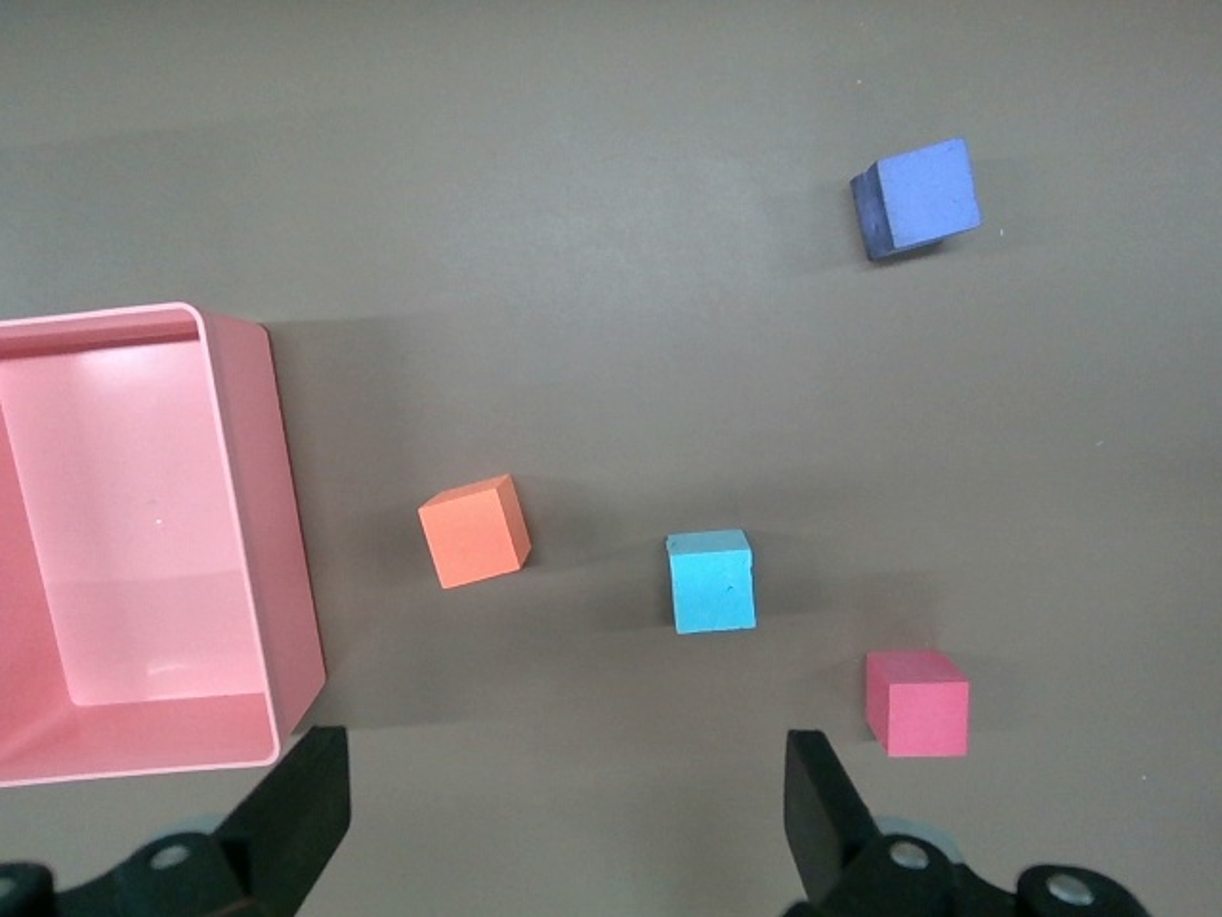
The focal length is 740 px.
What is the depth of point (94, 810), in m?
0.64
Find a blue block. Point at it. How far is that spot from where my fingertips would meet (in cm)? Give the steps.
Where the fingertips would meet: pixel (570, 746), depth ≈ 16.4 cm
Blue block: pixel (913, 199), depth ≈ 48.5 cm
Forward = object depth - fingertip depth = 48.5 - 16.4 = 32.1 cm
Right of the fingertips ≈ 20.6 cm
Down from the fingertips ≈ -23.8 cm
Straight-line distance = √(forward² + right² + down²) = √(32.1² + 20.6² + (-23.8)²) = 45.0 cm
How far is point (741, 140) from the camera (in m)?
0.54
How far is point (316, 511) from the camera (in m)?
0.59
